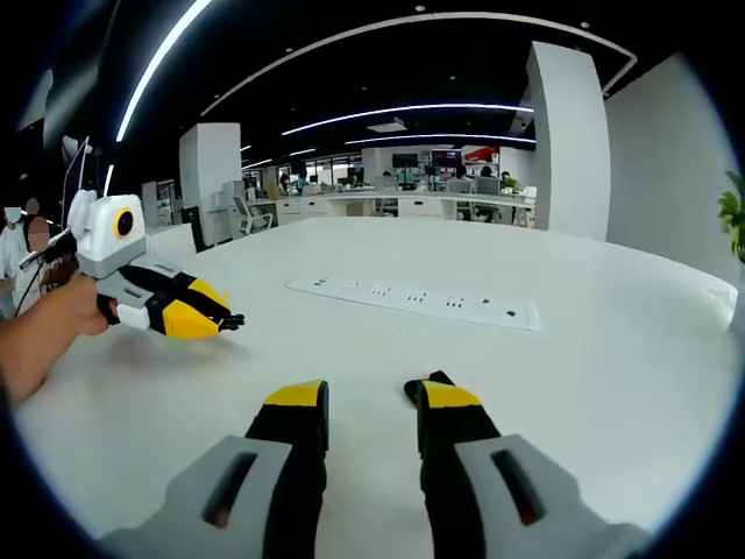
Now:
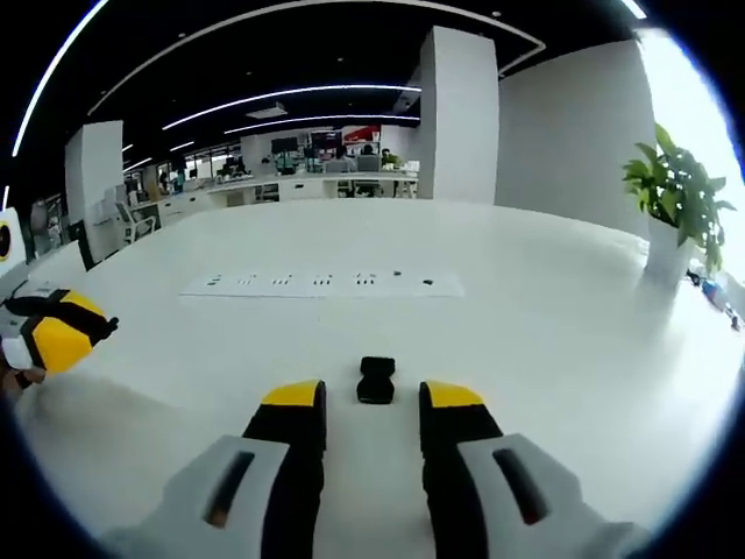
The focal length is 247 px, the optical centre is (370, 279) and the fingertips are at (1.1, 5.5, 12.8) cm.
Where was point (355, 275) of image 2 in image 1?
[447, 297]
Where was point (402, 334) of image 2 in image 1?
[470, 358]
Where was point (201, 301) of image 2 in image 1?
[302, 297]
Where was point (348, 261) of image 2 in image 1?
[445, 282]
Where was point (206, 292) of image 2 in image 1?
[309, 290]
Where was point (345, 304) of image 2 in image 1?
[429, 322]
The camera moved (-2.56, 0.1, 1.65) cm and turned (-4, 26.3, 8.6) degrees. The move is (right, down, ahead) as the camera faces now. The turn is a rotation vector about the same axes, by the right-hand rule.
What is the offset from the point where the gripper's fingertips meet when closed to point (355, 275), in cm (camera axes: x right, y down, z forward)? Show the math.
Same point in image 1: (447, 297)
Lens distortion: too large to triangulate
Depth by eye ≈ 27.9 cm
Right of the camera = (x - centre x) × depth / focal length = (355 - 370) × 27.9 / 247 = -1.7 cm
Down from the camera = (y - centre y) × depth / focal length = (275 - 279) × 27.9 / 247 = -0.5 cm
From the fingertips = (right, down, depth) - fingertips = (-1.7, -0.5, 27.9) - (1.1, 5.5, 12.8) = (-2.8, -6.0, 15.1) cm
Between the fingers? no
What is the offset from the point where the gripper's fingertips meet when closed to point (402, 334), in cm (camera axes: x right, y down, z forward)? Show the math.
Same point in image 1: (470, 358)
Lens distortion: too large to triangulate
Depth by eye ≈ 18.3 cm
Right of the camera = (x - centre x) × depth / focal length = (402 - 370) × 18.3 / 247 = 2.4 cm
Down from the camera = (y - centre y) × depth / focal length = (334 - 279) × 18.3 / 247 = 4.1 cm
From the fingertips = (right, down, depth) - fingertips = (2.4, 4.1, 18.3) - (1.1, 5.5, 12.8) = (1.3, -1.4, 5.5) cm
Between the fingers? no
